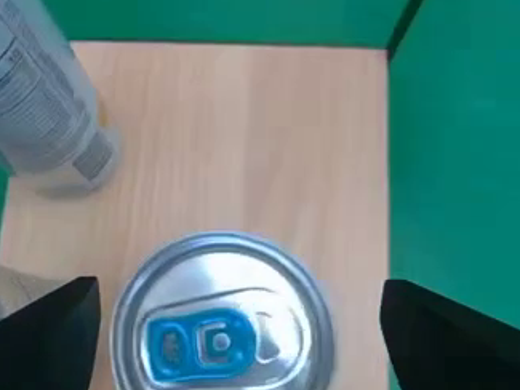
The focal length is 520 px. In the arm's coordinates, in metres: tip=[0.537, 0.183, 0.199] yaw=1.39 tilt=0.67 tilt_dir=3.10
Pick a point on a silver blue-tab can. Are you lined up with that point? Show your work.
Silver blue-tab can: pixel (221, 346)
Spot straight below the gripper: (242, 306)
Gap right in the image ~ -0.006 m
Gap up in the image ~ -0.008 m
Image right, in the arm's axes = (cos(yaw), sin(yaw)) = (cos(1.39), sin(1.39)) = (0.180, 0.984)
Image up, in the arm's axes = (-sin(yaw), cos(yaw)) = (-0.984, 0.180)
Move = gap right * image right + gap up * image up = -0.006 * (0.180, 0.984) + (-0.008) * (-0.984, 0.180) = (0.007, -0.007) m
Goal = tip + move = (0.537, 0.183) + (0.007, -0.007) = (0.544, 0.176) m
Length of the move = sqrt(0.007**2 + (-0.007)**2) = 0.010 m
Lined up (within 0.02 m)? 0.010 < 0.02, so yes
